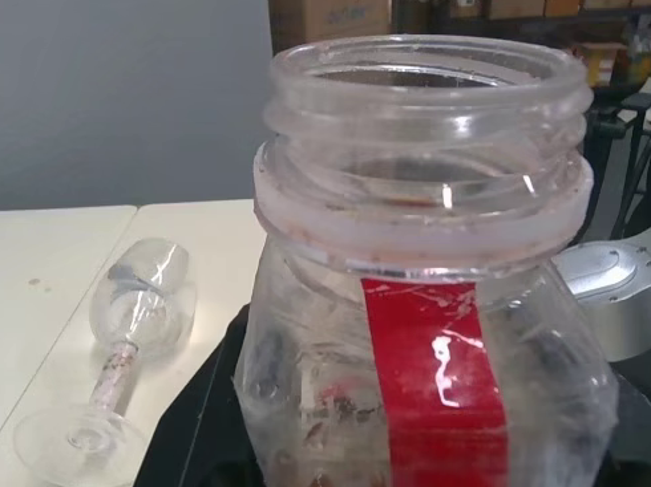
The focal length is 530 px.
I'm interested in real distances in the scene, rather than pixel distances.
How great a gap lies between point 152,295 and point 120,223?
238mm

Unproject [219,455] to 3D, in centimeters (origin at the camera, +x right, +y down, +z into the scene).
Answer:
(-1.2, 2.5, 6.1)

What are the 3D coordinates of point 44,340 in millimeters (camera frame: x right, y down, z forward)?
(-229, 79, 429)

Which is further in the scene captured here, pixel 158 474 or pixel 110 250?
pixel 110 250

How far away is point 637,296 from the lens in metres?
0.246

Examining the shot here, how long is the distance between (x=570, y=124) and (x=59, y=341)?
0.448 m

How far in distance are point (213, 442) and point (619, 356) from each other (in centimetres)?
25.8

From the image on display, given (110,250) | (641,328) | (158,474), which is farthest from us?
(110,250)

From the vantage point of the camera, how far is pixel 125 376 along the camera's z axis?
37.2 centimetres

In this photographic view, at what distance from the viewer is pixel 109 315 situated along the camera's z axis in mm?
386

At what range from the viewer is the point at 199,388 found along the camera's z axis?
7.0 cm

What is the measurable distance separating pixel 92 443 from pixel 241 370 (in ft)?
1.024

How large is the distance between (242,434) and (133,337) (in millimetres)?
350

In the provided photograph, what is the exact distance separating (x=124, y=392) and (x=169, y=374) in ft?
0.108

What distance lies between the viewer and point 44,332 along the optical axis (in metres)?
0.437

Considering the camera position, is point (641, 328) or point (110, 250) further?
point (110, 250)

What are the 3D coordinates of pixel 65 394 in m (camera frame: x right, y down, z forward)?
(-0.186, 0.109, 0.375)

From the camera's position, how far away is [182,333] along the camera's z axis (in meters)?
0.432

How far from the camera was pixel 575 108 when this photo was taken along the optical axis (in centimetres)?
6.5

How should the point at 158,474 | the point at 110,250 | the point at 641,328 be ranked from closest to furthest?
the point at 158,474
the point at 641,328
the point at 110,250

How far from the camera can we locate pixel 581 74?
0.228 feet

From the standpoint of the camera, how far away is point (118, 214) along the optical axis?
613 mm
